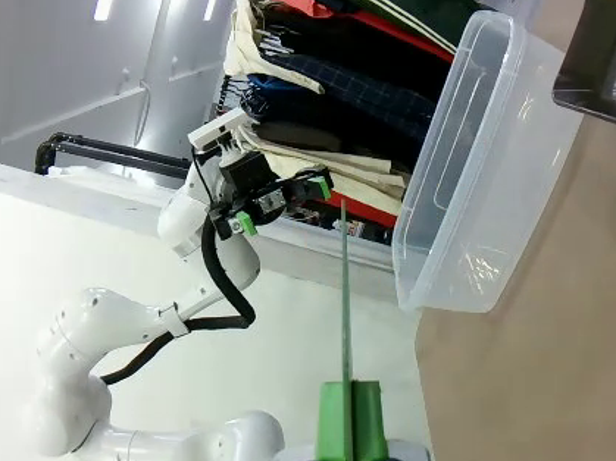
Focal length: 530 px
I'd like to know the distance between pixel (378, 248) and pixel (137, 3). Use metres. No need to be exact.
Answer:
2.4 meters.
is pixel (34, 404) behind pixel (309, 391) depth-wise
Answer:
Nope.
Estimate the distance from the camera to pixel (56, 247). Use metres. No need to be exact.
Answer:
1.8 meters.
Would you say pixel (137, 3) is behind pixel (463, 137), depth-wise, from the camera's view?
Answer:
Yep.
hey which is further back, pixel (507, 417) or pixel (378, 248)
Answer:
Pixel (378, 248).
What's the spatial distance between pixel (309, 391) and pixel (34, 404)? Use metres. No need to be exact.
Answer:
1.3 meters.
